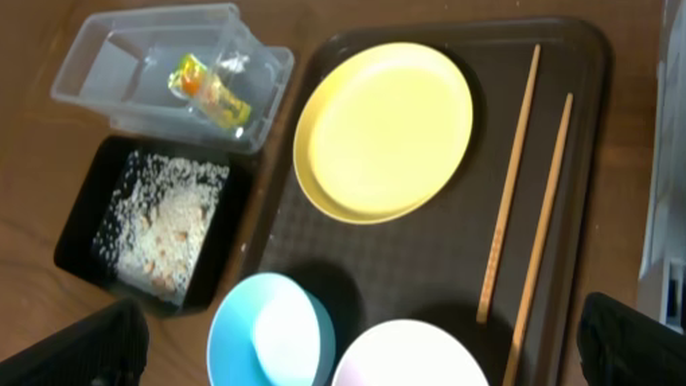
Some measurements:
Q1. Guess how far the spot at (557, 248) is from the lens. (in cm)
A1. 31.8 centimeters

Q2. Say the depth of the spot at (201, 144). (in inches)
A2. 22.2 inches

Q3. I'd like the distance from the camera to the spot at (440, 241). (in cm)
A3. 36.5 centimeters

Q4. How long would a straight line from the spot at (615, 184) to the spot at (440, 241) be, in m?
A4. 0.137 meters

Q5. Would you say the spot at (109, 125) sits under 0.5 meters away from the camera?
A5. nope

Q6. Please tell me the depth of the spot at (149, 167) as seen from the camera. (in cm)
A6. 60.0 centimeters

